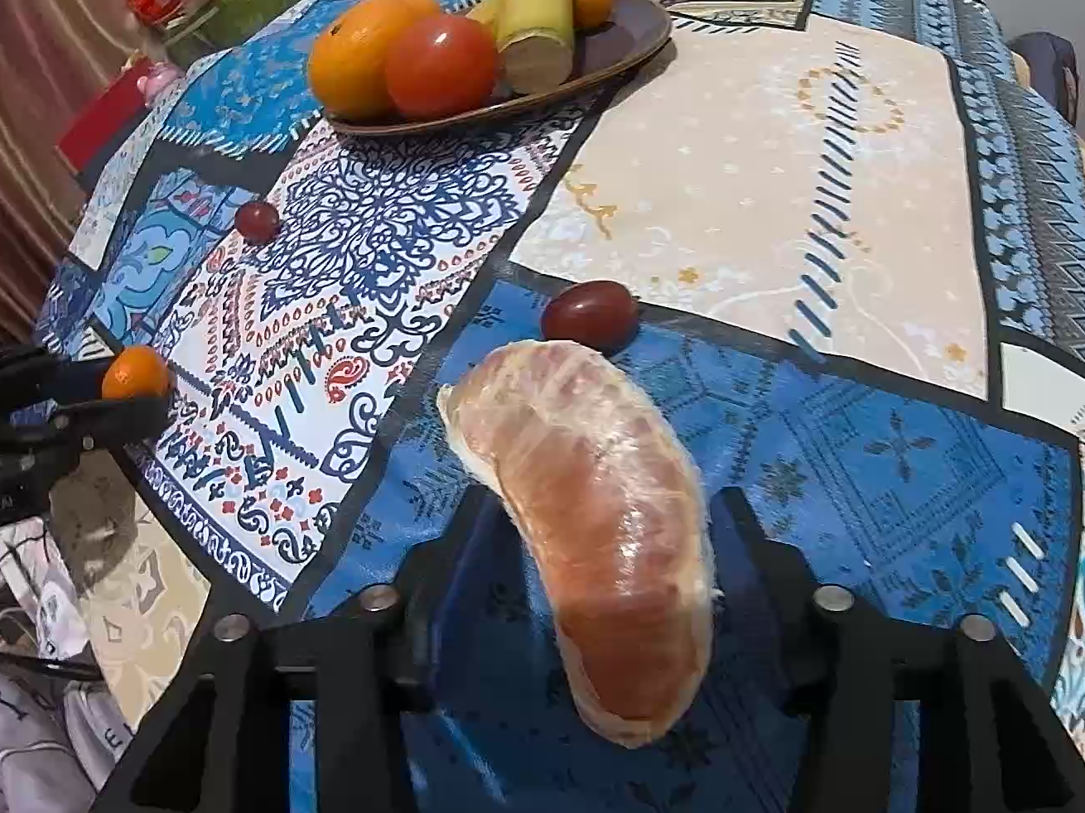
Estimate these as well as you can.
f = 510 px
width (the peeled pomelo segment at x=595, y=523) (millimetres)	39
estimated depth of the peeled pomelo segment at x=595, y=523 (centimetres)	10
